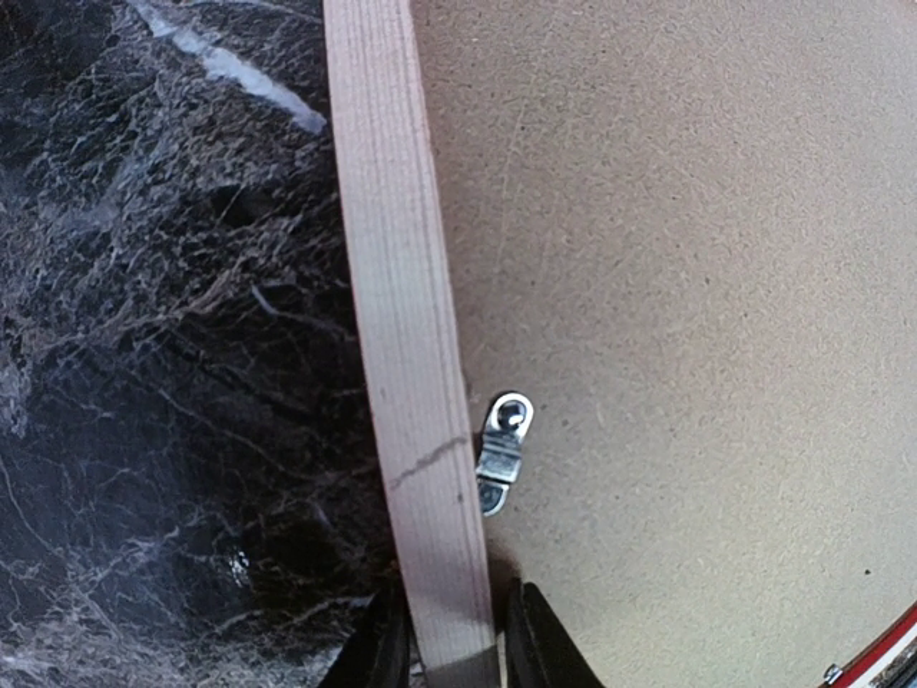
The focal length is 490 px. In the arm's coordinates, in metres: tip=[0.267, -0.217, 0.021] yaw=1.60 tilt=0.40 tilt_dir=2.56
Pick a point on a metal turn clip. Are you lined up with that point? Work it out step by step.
Metal turn clip: pixel (510, 414)
Going straight down, the gripper lands at: (457, 606)
Error right in the picture ≈ 0.012 m
Error up in the picture ≈ 0.041 m
Picture right, in the arm's axes = (cos(yaw), sin(yaw)) = (cos(1.60), sin(1.60)) = (-0.029, 1.000)
Picture up, in the arm's axes = (-sin(yaw), cos(yaw)) = (-1.000, -0.029)
Move = error right × picture right + error up × picture up = 0.012 × (-0.029, 1.000) + 0.041 × (-1.000, -0.029) = (-0.041, 0.011) m
New position = tip + move = (0.267, -0.217) + (-0.041, 0.011) = (0.226, -0.206) m
Length of the move = √((-0.041)² + 0.011²) = 0.042 m
Lined up (within 0.02 m)? 0.042 ≥ 0.02, so no
